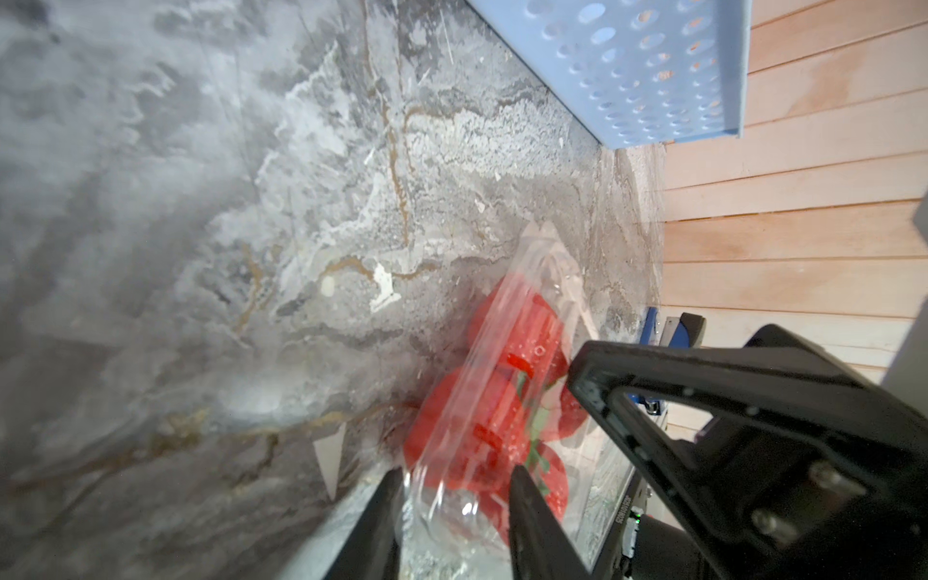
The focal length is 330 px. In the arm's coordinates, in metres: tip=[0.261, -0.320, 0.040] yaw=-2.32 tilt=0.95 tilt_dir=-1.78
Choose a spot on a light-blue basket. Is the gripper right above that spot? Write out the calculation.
Light-blue basket: at (643, 65)
Where the gripper would land: (455, 480)
Offset right in the image ≈ 0.099 m
Offset up in the image ≈ 0.145 m
Image right, in the arm's axes = (cos(yaw), sin(yaw)) = (cos(-2.32), sin(-2.32)) = (-0.681, -0.732)
Image up, in the arm's axes = (-sin(yaw), cos(yaw)) = (0.732, -0.681)
Move = offset right · image right + offset up · image up = 0.099 · (-0.681, -0.732) + 0.145 · (0.732, -0.681) = (0.039, -0.171) m
Goal = tip + move = (0.261, -0.320) + (0.039, -0.171) = (0.300, -0.491) m
Distance to move = √(0.039² + (-0.171)²) = 0.175 m
Lined up (within 0.02 m)? 0.175 ≥ 0.02, so no
